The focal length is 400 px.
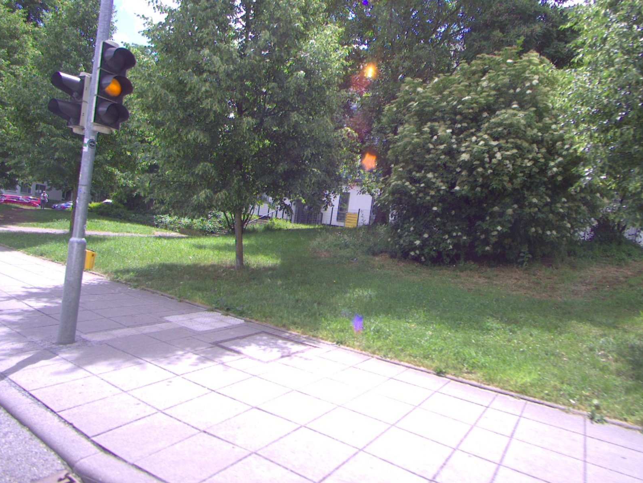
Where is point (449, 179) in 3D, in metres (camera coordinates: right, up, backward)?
(3.50, 1.62, -10.61)

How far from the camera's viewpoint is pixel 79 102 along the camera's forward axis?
14.6 ft

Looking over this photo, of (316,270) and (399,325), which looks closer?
(399,325)

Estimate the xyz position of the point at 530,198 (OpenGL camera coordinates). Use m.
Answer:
(5.41, 1.07, -9.97)

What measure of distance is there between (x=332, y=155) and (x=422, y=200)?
11.7 ft

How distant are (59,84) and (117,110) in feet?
2.66

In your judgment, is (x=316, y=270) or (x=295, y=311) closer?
(x=295, y=311)

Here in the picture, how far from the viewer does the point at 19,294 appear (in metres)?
6.35

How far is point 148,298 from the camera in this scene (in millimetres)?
7144

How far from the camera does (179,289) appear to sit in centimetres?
777

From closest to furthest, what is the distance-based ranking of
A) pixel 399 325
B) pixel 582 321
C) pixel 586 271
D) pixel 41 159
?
pixel 399 325
pixel 582 321
pixel 586 271
pixel 41 159

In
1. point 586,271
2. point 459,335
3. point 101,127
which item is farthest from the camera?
point 586,271

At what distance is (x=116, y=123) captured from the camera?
4.36m

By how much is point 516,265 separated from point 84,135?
1063cm

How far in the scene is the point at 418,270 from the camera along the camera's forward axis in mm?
10918

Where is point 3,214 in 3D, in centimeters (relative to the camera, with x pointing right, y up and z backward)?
(-1798, 144, -2378)

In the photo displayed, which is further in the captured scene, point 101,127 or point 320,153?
point 320,153

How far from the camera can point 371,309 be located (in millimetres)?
6805

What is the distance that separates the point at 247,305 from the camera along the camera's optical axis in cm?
663

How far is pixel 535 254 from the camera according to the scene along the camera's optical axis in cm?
1251

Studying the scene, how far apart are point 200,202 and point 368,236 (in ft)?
31.3

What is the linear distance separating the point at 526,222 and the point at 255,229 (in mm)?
16700

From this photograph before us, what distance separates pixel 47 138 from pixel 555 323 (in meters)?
15.3
